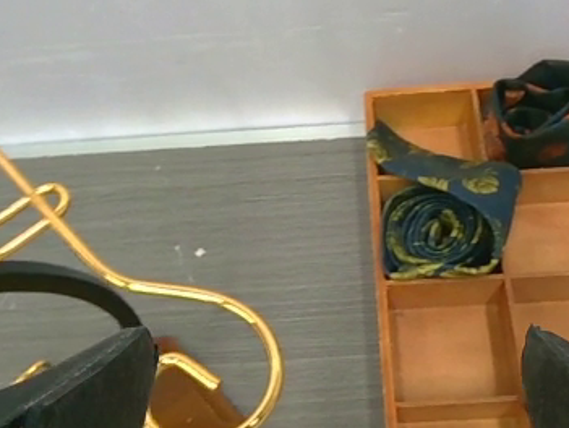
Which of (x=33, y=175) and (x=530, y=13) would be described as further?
(x=33, y=175)

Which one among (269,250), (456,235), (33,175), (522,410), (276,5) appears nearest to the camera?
(522,410)

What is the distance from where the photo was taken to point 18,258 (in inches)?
21.38

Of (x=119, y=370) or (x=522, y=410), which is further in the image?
(x=522, y=410)

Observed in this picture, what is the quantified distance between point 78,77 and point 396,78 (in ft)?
0.861

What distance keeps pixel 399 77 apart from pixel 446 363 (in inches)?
9.47

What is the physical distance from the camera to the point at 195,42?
0.515m

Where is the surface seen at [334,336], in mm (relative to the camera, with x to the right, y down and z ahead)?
(37, 90, 465)

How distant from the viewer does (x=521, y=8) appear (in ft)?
1.532

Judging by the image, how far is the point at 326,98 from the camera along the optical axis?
1.833ft

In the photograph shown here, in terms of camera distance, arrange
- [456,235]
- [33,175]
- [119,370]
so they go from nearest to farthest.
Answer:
1. [119,370]
2. [456,235]
3. [33,175]

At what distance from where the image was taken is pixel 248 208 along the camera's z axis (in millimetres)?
535

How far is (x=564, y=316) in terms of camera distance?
0.439 meters

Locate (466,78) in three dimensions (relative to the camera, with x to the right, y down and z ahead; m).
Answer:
(0.152, -0.113, 0.531)

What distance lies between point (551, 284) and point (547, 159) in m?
0.093

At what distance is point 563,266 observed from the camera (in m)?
0.459

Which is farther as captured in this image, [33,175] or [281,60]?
[33,175]

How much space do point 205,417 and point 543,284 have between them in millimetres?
251

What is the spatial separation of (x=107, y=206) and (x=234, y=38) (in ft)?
0.583

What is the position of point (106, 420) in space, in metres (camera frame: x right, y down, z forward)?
(-0.034, 0.039, 0.122)

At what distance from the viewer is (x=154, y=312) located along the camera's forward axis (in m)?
0.498

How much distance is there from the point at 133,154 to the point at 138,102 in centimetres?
4.5

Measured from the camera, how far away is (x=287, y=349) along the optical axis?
0.465 m
